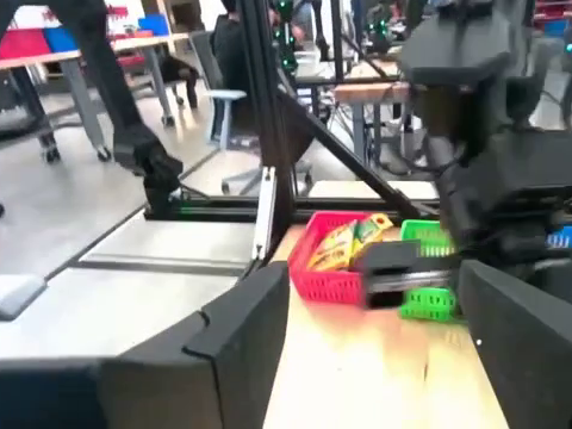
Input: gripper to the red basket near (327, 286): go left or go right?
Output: left
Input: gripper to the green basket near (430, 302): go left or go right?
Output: right
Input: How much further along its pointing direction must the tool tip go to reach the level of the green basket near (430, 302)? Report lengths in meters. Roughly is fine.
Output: 0.28 meters
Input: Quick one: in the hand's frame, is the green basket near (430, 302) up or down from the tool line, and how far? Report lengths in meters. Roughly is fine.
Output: 0.19 meters down
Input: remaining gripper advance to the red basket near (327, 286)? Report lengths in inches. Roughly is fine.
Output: 13 inches
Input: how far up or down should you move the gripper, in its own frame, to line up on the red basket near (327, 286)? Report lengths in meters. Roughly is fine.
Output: 0.20 meters down
